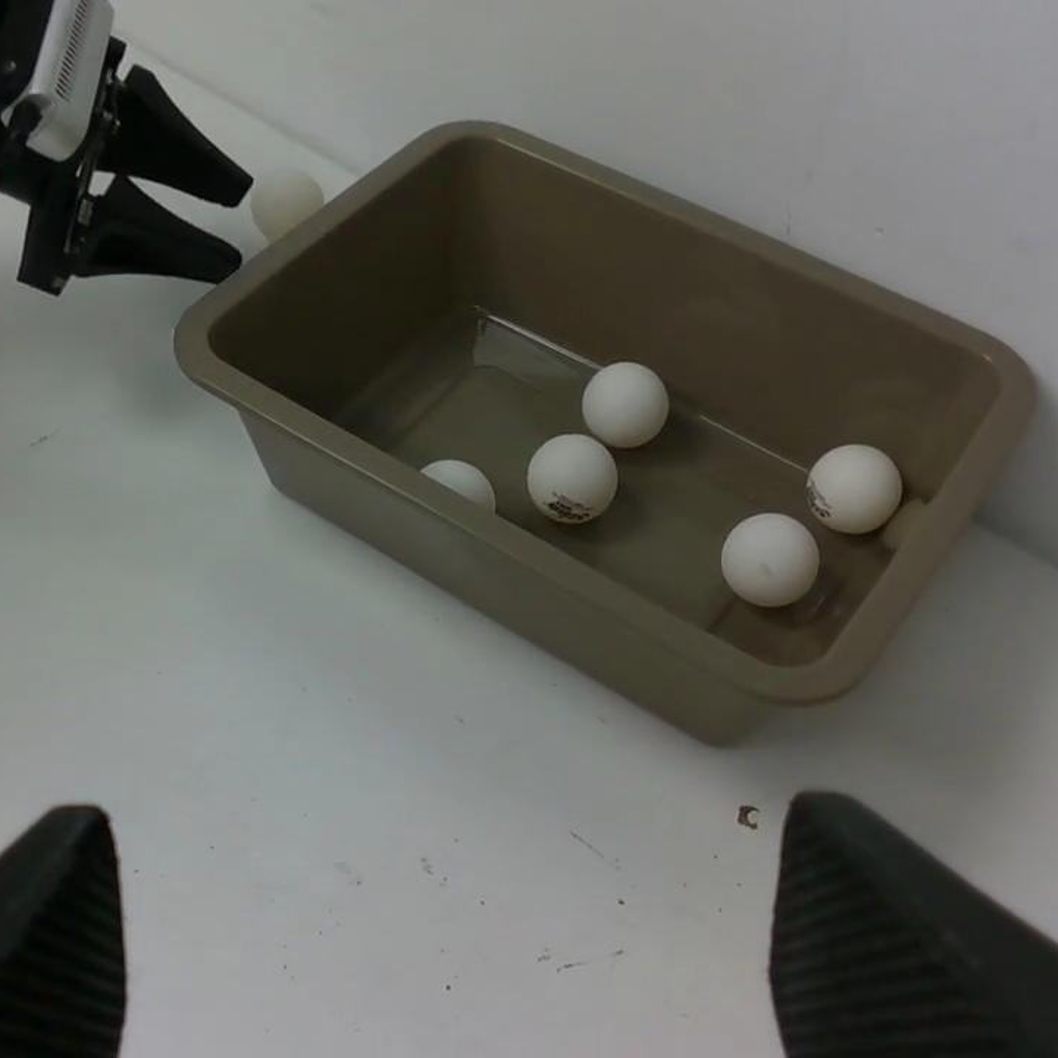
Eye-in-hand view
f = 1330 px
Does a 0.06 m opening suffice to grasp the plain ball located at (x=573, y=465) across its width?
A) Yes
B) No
A
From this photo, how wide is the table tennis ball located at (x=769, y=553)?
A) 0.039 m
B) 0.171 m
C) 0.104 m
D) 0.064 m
A
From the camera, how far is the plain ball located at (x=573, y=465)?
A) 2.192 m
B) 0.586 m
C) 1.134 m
B
